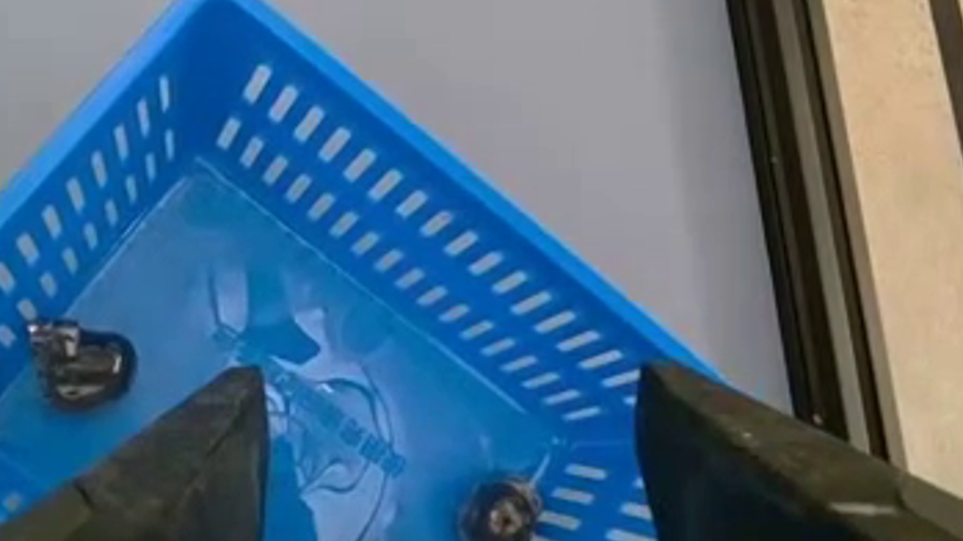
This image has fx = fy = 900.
does the gripper need to shift left to line up with the blue basket located at (241,222)
1) Yes 2) No
1
How far does the hand have to reach forward to get level with the blue basket located at (241,222)?
1) 171 mm 2) 117 mm
2
